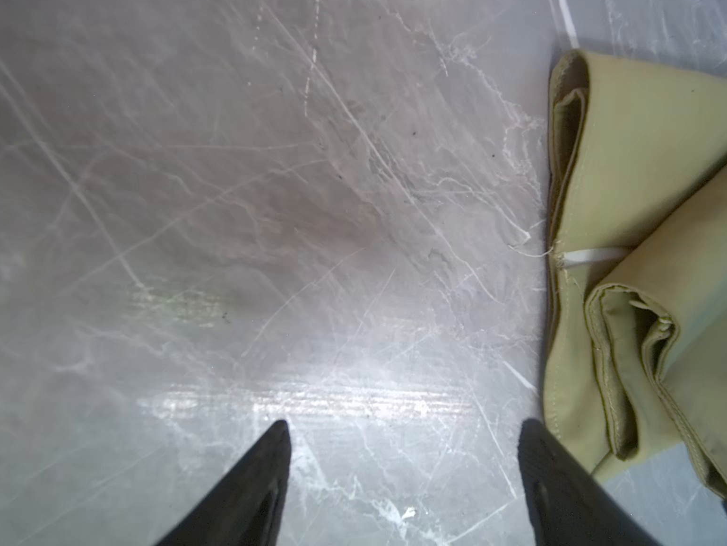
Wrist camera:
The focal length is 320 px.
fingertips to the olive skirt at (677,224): 19.6 cm.
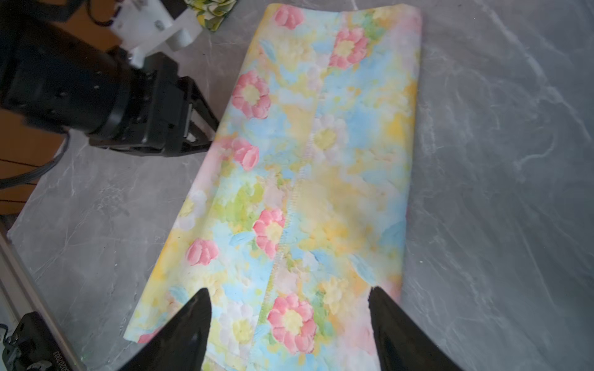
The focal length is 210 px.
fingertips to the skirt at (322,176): 13.3 cm.
